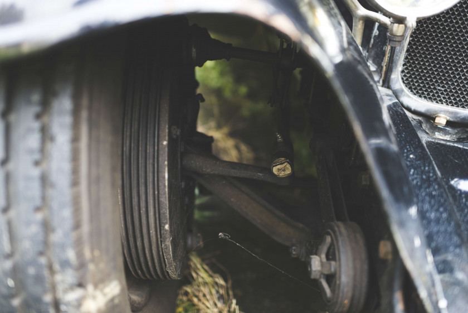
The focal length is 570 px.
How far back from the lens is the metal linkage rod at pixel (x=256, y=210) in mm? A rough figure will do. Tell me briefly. The camera is 1018 millimetres from the metal linkage rod at pixel (x=256, y=210).
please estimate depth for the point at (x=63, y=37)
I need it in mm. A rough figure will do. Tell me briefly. Somewhere near 677 millimetres.
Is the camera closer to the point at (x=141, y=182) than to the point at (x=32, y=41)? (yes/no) no
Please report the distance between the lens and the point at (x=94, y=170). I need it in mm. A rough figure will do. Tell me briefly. Maybe 726 millimetres.
